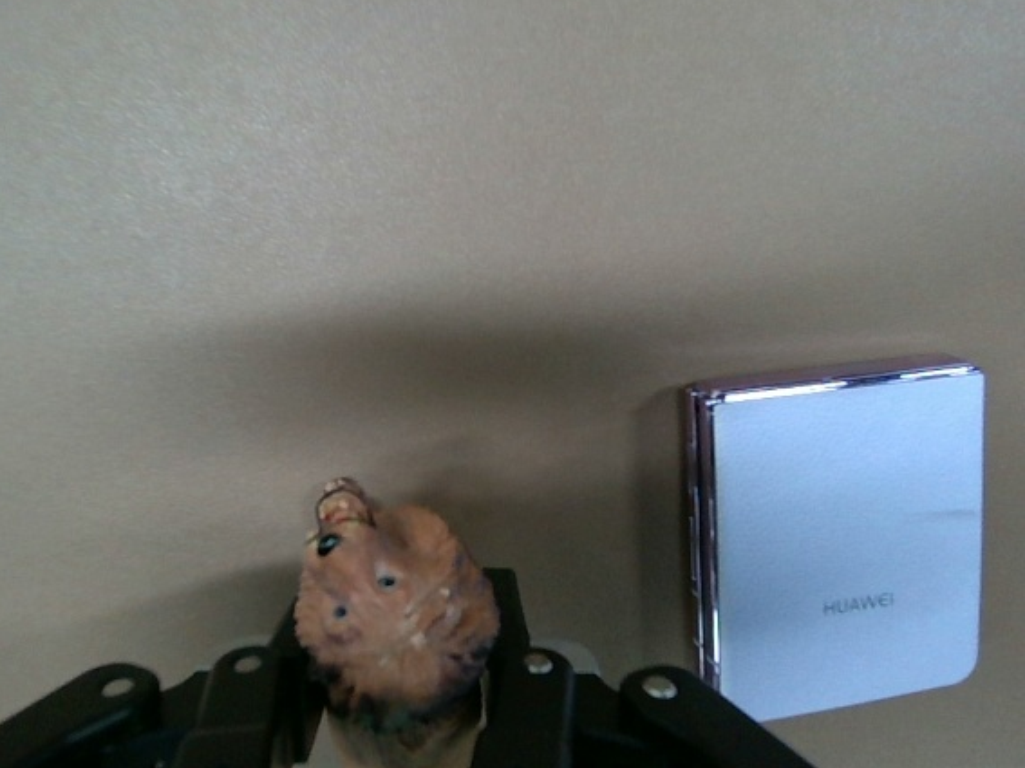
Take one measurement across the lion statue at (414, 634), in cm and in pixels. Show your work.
Physical size: about 3.3 cm
Endpoints: (295, 616), (492, 646)
Size in pixels = sqrt((492 - 295)^2 + (646 - 616)^2) = 199 px
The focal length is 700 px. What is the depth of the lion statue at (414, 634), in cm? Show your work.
Distance = focal length * physical size / size in pixels = 700 * 3.3 / 199 = 11.6 cm
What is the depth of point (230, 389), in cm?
16.8
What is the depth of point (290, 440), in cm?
17.1
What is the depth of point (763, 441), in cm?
17.1
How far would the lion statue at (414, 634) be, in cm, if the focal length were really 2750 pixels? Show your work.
Distance = focal length * physical size / size in pixels = 2750 * 3.3 / 199 = 45.6 cm
